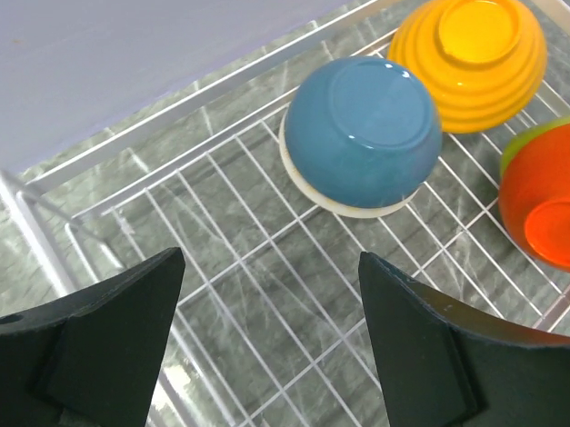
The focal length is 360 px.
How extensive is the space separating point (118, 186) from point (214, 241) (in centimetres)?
9.4

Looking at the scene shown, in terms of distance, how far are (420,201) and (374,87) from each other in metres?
0.138

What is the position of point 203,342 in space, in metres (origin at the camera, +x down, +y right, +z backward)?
(0.098, -0.062, -0.269)

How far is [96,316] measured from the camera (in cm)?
8.1

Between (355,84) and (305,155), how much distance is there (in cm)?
5.7

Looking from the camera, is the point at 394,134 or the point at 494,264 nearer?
the point at 394,134

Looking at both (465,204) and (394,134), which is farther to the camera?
(465,204)

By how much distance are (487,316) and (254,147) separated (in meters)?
0.270

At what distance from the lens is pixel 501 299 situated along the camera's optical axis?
311 millimetres

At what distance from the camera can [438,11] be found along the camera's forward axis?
27.6cm

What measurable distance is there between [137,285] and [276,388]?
0.200 meters

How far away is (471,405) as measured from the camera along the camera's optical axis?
6.5cm

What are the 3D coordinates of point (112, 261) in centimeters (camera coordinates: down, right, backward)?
(3.7, -13.6, -27.7)

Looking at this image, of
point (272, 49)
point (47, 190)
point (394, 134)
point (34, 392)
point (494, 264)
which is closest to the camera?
point (34, 392)

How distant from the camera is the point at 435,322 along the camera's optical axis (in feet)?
0.250

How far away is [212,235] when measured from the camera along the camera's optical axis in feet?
0.972

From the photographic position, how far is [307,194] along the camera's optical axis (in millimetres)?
264

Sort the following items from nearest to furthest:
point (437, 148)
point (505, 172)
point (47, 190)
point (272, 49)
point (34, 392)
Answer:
point (34, 392) → point (47, 190) → point (437, 148) → point (505, 172) → point (272, 49)

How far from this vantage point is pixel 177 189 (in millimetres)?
305

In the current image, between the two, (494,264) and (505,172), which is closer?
(505,172)

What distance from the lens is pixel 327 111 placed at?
0.226 meters

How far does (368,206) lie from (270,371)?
144 millimetres

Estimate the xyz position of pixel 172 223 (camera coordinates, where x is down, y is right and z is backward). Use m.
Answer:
(0.008, -0.094, -0.295)
